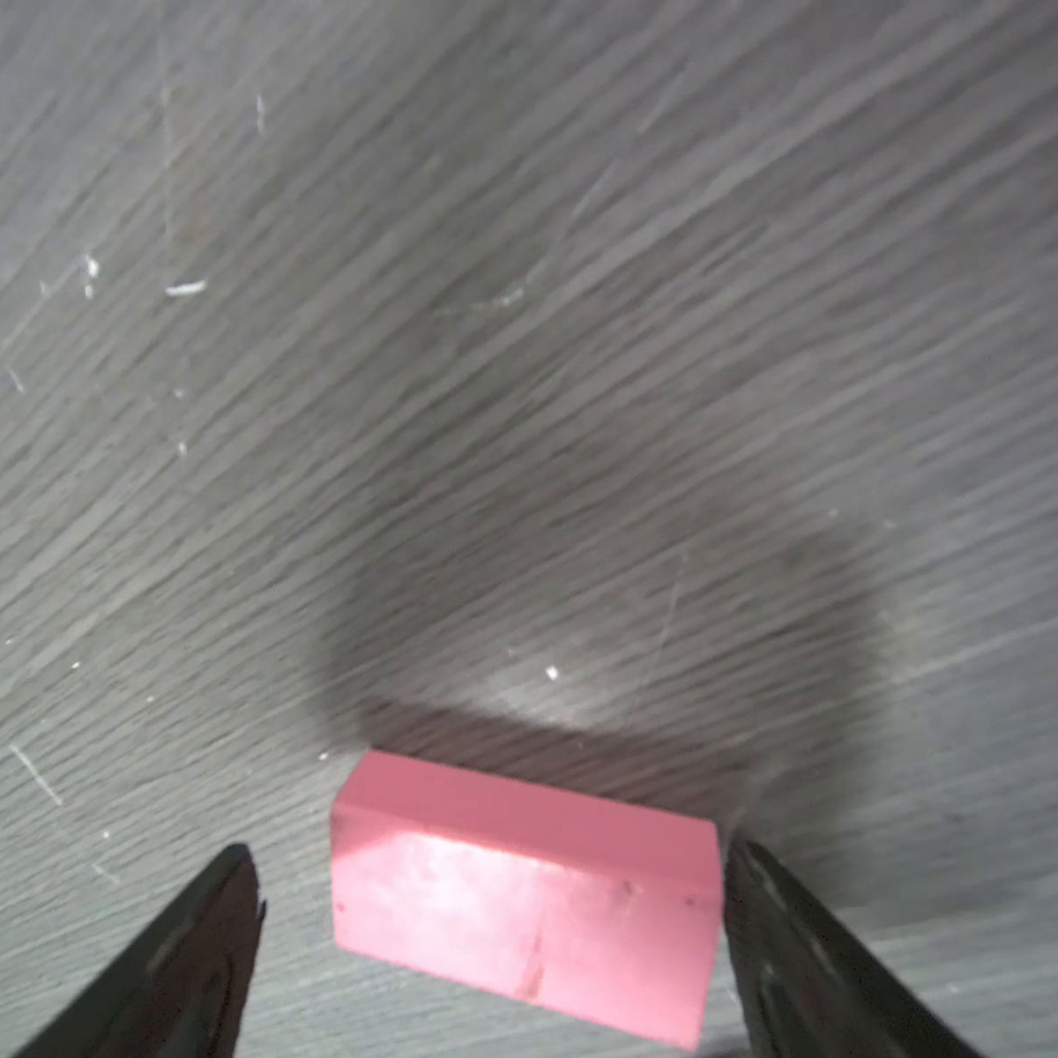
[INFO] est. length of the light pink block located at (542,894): 2 in
